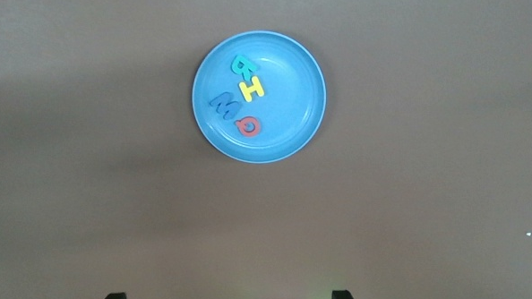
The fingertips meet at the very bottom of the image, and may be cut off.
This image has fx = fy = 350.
(1) Should you shift left or right to be lined up with the blue plate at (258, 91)?
Solution: Right.
(2) The blue plate: how far in front of the fingers, along the direction the hand points?
Solution: 374 mm.
(3) Determine, in the wrist camera frame, whether the TCP must shift up or down to point straight at the blue plate.
Solution: Up.
